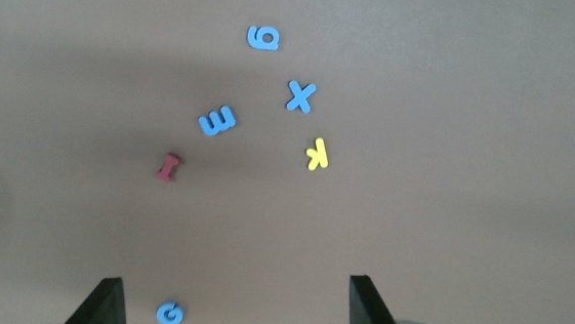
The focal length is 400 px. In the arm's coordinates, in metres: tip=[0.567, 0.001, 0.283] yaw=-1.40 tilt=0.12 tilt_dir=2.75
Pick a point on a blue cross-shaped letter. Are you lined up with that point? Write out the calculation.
Blue cross-shaped letter: at (300, 93)
Spot straight below the gripper: (268, 136)
Offset right in the image ≈ 0.036 m
Offset up in the image ≈ 0.048 m
Image right, in the arm's axes = (cos(yaw), sin(yaw)) = (cos(-1.40), sin(-1.40)) = (0.170, -0.985)
Image up, in the arm's axes = (-sin(yaw), cos(yaw)) = (0.985, 0.170)
Move = offset right · image right + offset up · image up = 0.036 · (0.170, -0.985) + 0.048 · (0.985, 0.170) = (0.053, -0.027) m
Target = tip + move = (0.567, 0.001) + (0.053, -0.027) = (0.620, -0.026) m
Length of the move = √(0.053² + (-0.027)²) = 0.059 m
Lined up (within 0.02 m)? 0.059 ≥ 0.02, so no
